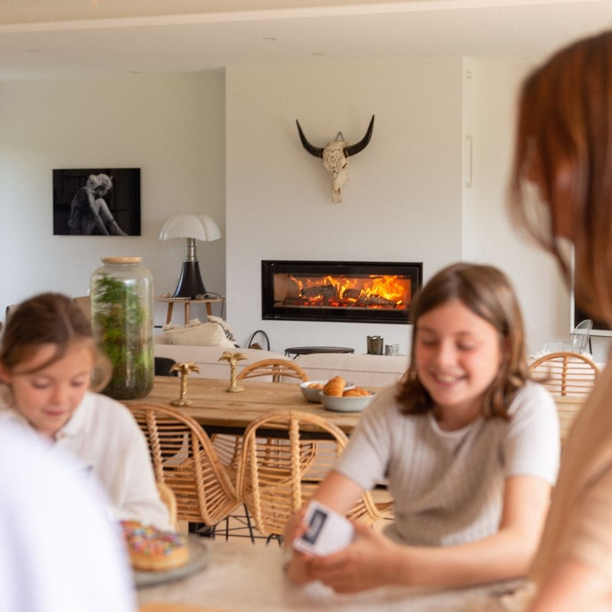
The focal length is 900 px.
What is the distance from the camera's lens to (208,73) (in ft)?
26.9

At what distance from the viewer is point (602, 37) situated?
728mm

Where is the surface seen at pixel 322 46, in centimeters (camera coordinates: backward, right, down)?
(-679, 12, -196)

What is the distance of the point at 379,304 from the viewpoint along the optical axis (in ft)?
24.5

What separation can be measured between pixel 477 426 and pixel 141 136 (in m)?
7.41

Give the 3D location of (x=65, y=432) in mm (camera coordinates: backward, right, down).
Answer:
(-1689, -454, 239)

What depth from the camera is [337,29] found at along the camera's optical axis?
20.4 feet

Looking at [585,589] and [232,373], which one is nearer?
[585,589]

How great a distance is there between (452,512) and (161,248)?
7208mm

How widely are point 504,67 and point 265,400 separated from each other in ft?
17.4

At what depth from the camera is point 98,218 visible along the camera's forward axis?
859 cm

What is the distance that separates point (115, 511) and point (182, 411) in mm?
1160

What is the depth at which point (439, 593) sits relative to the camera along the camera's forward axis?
1256 mm

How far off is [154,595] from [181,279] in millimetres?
6741

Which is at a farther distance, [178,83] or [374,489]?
[178,83]

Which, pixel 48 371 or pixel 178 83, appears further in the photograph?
pixel 178 83

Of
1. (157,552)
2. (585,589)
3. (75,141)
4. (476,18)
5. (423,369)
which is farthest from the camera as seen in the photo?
(75,141)

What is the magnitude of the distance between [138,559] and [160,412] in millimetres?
1363

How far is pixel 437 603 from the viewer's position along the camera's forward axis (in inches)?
47.9

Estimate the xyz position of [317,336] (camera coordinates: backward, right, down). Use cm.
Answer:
(-765, 10, 26)

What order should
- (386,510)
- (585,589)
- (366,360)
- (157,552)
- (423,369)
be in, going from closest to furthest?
1. (585,589)
2. (157,552)
3. (423,369)
4. (386,510)
5. (366,360)

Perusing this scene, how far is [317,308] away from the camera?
25.1 ft

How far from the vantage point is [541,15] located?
228 inches
